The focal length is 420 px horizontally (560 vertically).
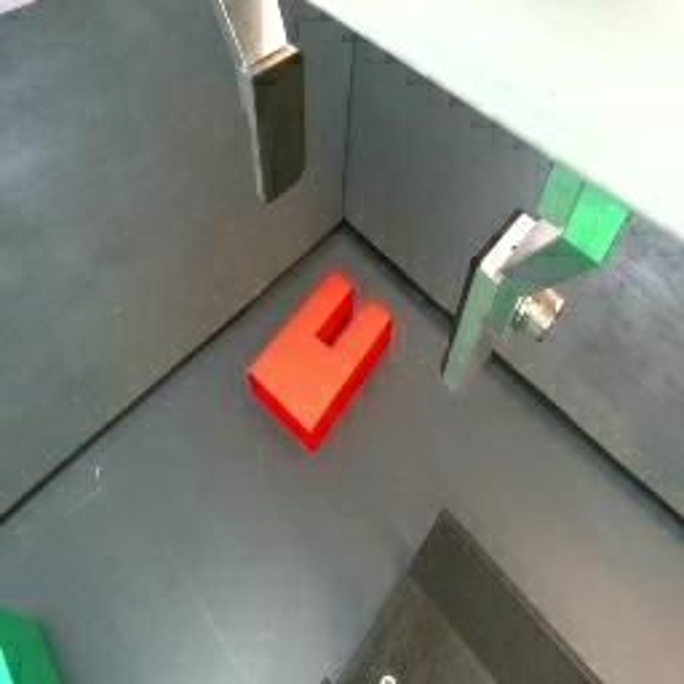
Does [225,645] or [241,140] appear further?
[241,140]

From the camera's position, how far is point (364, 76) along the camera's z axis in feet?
1.29

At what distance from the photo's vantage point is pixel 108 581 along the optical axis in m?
0.26

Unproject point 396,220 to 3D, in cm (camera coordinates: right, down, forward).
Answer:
(5.7, -8.4, 37.7)

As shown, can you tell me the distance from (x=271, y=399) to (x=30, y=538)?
6.81 inches

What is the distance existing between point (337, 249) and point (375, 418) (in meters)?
0.14

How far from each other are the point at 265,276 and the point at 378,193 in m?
0.12

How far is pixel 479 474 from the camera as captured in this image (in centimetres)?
29.8

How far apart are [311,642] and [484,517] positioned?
0.425 ft

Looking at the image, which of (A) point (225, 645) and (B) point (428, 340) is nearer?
(A) point (225, 645)

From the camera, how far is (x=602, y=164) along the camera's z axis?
6.4 cm

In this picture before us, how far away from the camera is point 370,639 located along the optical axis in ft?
0.80

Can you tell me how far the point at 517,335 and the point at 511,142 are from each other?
0.11 meters

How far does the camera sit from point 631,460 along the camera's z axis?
0.941 feet

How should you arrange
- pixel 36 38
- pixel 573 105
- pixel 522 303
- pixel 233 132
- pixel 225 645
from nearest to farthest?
pixel 573 105, pixel 522 303, pixel 225 645, pixel 36 38, pixel 233 132

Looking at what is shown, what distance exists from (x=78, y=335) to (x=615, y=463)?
0.39 meters

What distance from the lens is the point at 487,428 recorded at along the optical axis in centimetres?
31.4

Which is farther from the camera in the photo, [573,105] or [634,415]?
[634,415]

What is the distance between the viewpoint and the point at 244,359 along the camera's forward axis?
34.2cm

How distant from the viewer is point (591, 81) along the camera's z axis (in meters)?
0.06

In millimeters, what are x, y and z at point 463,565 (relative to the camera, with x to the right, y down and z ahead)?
(75, 96, 241)

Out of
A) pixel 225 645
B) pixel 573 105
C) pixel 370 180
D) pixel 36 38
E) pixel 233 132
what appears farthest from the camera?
pixel 370 180

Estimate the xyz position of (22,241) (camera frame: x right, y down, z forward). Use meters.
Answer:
(-0.207, -0.052, 0.276)
